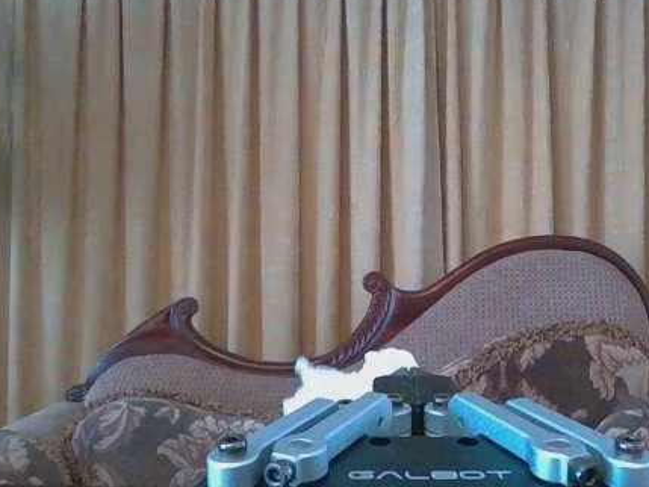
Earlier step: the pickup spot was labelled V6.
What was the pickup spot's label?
The pickup spot was labelled V6.

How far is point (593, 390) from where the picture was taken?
Seen from the camera, point (593, 390) lies at a depth of 4.3ft.

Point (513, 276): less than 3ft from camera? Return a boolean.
false

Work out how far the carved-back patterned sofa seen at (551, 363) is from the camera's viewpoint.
In this image, the depth of the carved-back patterned sofa seen at (551, 363) is roughly 4.4ft.

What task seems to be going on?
Unclear; perhaps approaching a white object

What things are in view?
Sofa, curtains, white object, gripper

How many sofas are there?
There is one sofa.

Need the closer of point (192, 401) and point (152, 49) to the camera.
Comparing point (192, 401) with point (152, 49), the nearer to the camera is point (192, 401).

